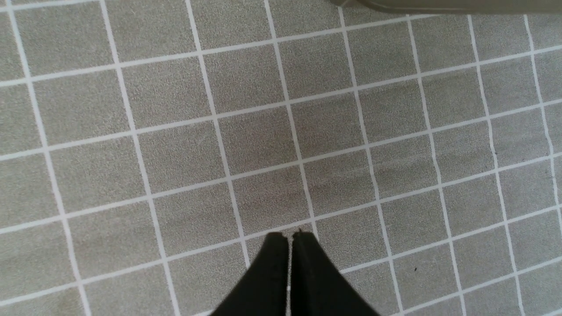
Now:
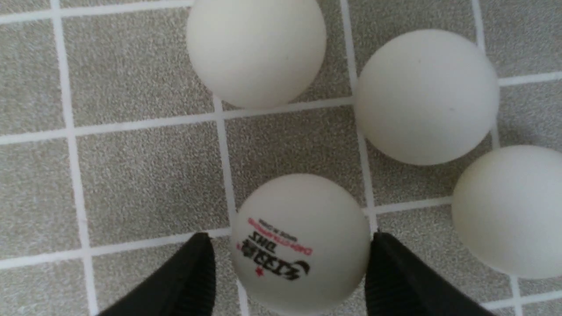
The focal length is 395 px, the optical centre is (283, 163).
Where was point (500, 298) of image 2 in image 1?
out of view
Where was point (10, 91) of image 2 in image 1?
out of view
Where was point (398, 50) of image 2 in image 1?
out of view
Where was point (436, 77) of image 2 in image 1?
out of view
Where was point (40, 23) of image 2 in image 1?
out of view
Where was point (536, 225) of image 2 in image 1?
out of view
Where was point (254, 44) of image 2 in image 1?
out of view
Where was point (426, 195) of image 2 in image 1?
out of view
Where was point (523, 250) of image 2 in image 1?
out of view
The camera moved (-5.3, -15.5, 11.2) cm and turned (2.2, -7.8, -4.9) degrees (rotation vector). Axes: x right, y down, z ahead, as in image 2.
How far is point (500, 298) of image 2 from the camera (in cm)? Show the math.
Match in image 1: out of view, so can't triangulate
Estimated depth ≈ 13.9 cm
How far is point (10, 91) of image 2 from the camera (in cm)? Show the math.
Match in image 1: out of view, so can't triangulate
Estimated depth ≈ 12.7 cm
